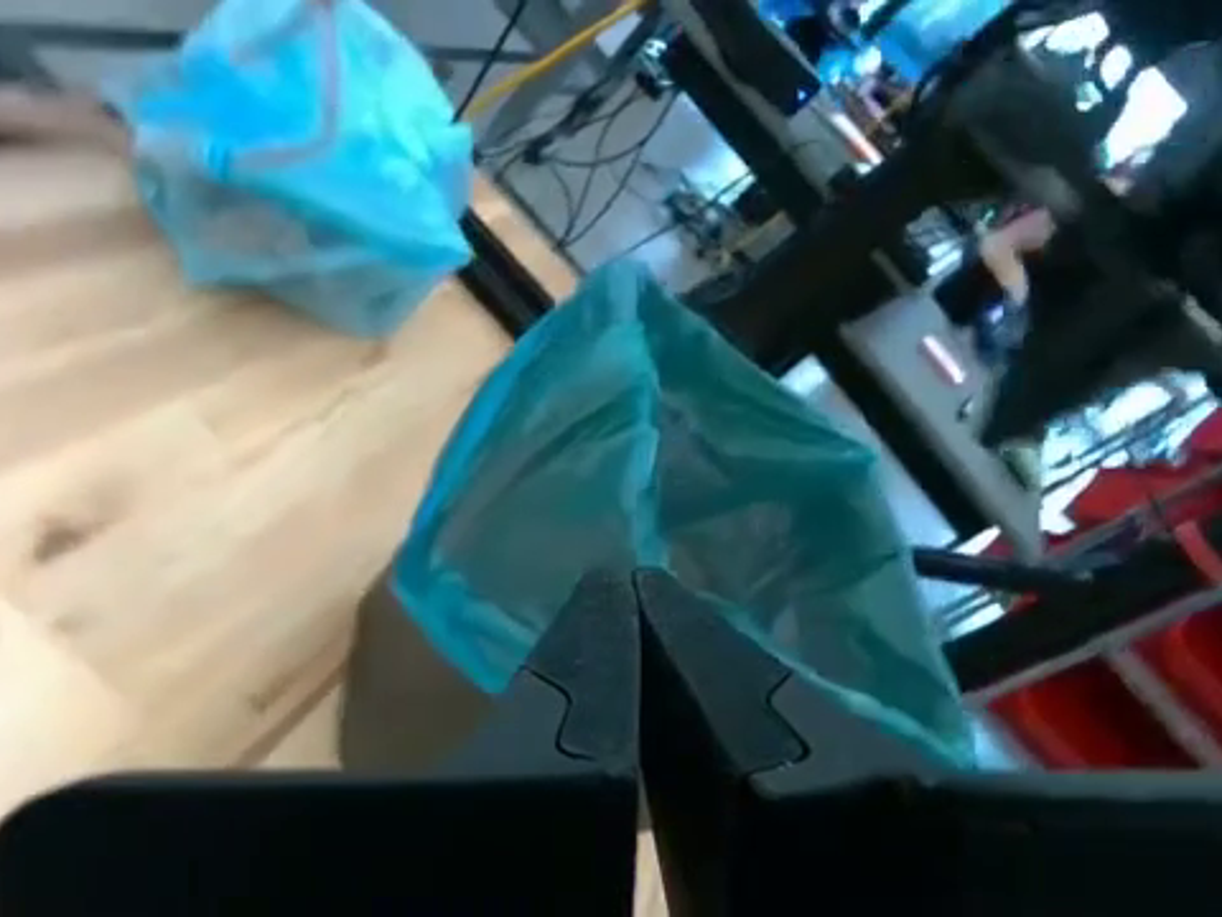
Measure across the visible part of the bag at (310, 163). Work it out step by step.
Real size: about 21.8 cm
Edge pixels: (182, 266), (428, 71)
Size in the image = sqrt((428 - 182)^2 + (266 - 71)^2) = 314 px
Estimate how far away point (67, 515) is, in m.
0.389
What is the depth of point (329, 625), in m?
0.453
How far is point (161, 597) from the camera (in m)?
0.397
